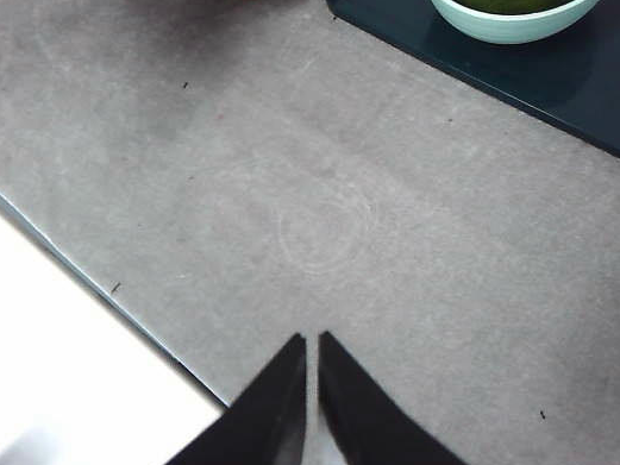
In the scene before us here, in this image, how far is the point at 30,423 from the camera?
352 millimetres

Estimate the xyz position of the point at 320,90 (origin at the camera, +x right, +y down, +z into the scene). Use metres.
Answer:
(0.007, -0.099, 0.371)

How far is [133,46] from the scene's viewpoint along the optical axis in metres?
0.425

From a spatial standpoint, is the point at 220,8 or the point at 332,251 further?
the point at 220,8

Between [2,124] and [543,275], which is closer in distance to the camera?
[543,275]

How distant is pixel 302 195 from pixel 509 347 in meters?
0.154

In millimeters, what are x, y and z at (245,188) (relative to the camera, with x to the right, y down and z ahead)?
(-44, -30, 363)

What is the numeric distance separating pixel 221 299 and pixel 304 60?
17.9 cm

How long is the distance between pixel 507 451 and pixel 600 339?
0.076 m

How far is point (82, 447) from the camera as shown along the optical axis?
33.9cm

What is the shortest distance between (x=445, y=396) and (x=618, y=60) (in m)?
0.226

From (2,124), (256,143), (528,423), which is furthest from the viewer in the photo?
(2,124)

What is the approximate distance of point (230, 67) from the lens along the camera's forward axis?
0.397 metres

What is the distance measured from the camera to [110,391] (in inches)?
13.58

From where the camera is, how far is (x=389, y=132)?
0.349 m

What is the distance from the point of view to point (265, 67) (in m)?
0.389

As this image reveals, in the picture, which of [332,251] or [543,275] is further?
[332,251]

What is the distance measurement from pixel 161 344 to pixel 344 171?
6.40 inches

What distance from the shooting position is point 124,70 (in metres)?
0.421

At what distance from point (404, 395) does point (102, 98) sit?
1.027ft

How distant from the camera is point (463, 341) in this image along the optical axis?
302 millimetres

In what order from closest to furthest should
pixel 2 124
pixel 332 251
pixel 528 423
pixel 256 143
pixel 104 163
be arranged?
pixel 528 423 → pixel 332 251 → pixel 256 143 → pixel 104 163 → pixel 2 124

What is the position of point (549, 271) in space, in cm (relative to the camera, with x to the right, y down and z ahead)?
(13.4, 2.2, 30.2)
